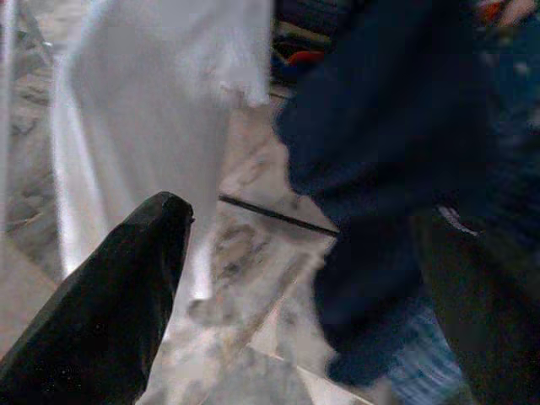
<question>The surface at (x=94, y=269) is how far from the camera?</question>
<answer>Roughly 0.062 m from the viewpoint.</answer>
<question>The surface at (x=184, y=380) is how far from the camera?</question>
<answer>Roughly 0.696 m from the viewpoint.</answer>
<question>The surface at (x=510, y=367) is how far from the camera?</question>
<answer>Roughly 0.062 m from the viewpoint.</answer>
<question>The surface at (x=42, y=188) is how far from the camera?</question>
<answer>Roughly 0.936 m from the viewpoint.</answer>
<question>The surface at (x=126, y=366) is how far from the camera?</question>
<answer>Roughly 0.065 m from the viewpoint.</answer>
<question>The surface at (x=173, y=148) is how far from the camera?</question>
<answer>Roughly 0.346 m from the viewpoint.</answer>
